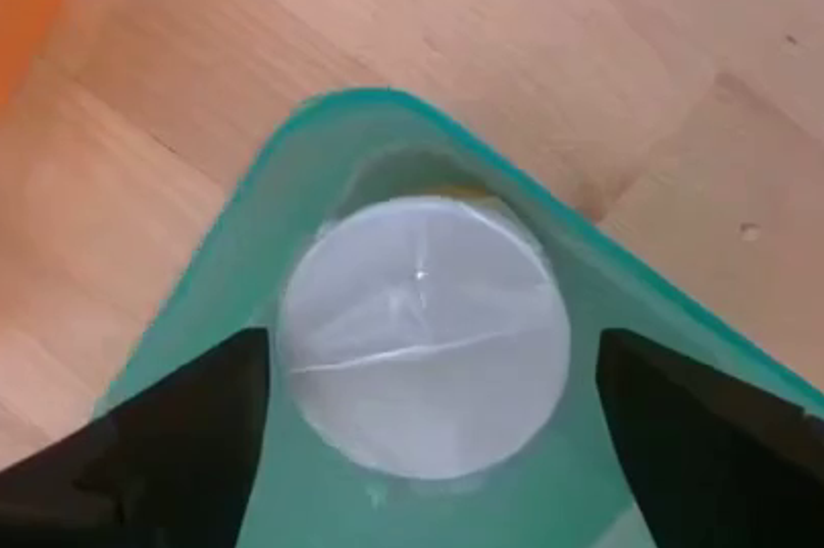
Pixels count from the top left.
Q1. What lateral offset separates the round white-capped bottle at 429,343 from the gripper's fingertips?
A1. 4 millimeters left

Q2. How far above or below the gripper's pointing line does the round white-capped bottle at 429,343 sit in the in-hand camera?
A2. 6 millimeters up

